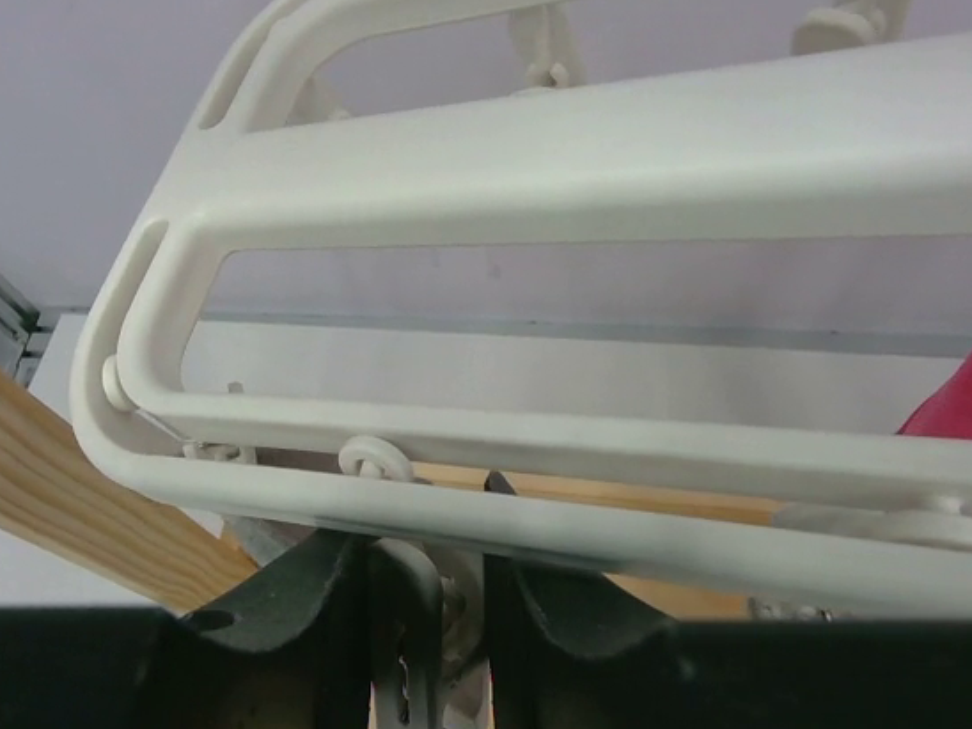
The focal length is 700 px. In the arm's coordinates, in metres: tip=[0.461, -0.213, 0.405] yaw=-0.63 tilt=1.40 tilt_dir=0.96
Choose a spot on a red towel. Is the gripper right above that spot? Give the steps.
Red towel: pixel (962, 410)
Where the gripper would land: (429, 487)
Offset right in the image ≈ 0.223 m
Offset up in the image ≈ 0.090 m
Image right, in the arm's axes = (cos(yaw), sin(yaw)) = (cos(-0.63), sin(-0.63)) = (0.808, -0.589)
Image up, in the arm's axes = (-sin(yaw), cos(yaw)) = (0.589, 0.808)
Move = offset right × image right + offset up × image up = 0.223 × (0.808, -0.589) + 0.090 × (0.589, 0.808) = (0.233, -0.059) m
Target = tip + move = (0.461, -0.213) + (0.233, -0.059) = (0.694, -0.272) m
Distance to move = √(0.233² + (-0.059)²) = 0.240 m
Lined up (within 0.02 m)? 0.240 ≥ 0.02, so no
